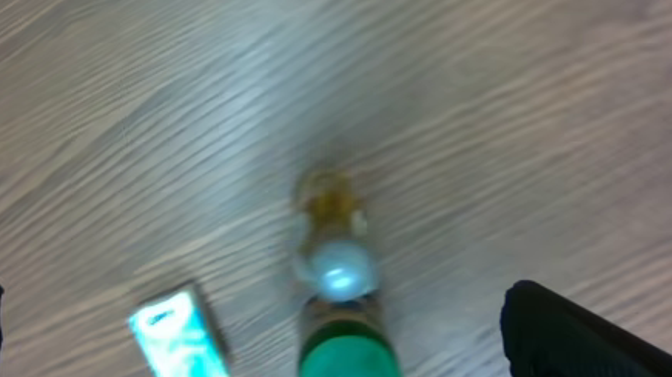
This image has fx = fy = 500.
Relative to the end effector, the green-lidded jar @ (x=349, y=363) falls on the right.
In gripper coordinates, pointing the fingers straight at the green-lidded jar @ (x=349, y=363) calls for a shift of 5 cm right and 19 cm down.
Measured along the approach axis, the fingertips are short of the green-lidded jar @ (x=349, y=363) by 15 cm.
